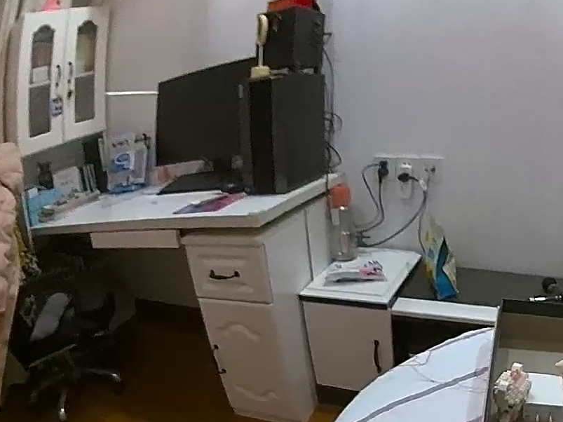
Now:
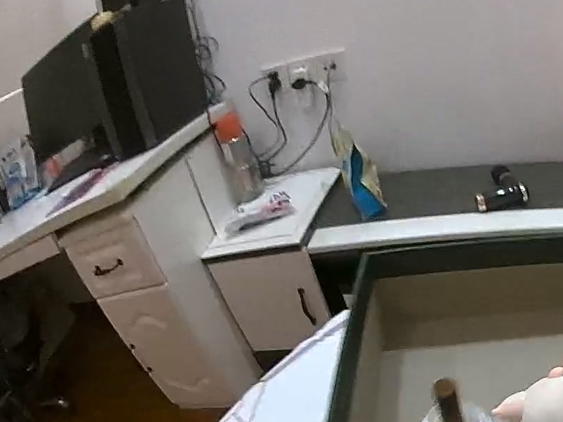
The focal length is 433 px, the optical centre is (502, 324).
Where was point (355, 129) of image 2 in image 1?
[444, 226]
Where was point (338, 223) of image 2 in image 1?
[417, 297]
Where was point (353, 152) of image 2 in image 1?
[442, 243]
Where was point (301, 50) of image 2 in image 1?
[409, 149]
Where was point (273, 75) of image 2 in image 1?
[383, 163]
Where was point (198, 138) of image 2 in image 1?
[317, 197]
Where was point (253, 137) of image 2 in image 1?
[356, 210]
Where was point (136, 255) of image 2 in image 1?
[254, 273]
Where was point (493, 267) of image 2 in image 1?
[558, 317]
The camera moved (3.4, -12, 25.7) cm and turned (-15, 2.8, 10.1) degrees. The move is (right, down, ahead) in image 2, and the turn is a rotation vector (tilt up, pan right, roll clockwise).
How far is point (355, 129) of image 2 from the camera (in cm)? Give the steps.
Same point in image 1: (444, 226)
Lens distortion: too large to triangulate
Depth by eye ≈ 106.2 cm
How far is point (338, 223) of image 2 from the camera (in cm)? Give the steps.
Same point in image 1: (417, 297)
Lens distortion: too large to triangulate
Depth by eye ≈ 97.2 cm
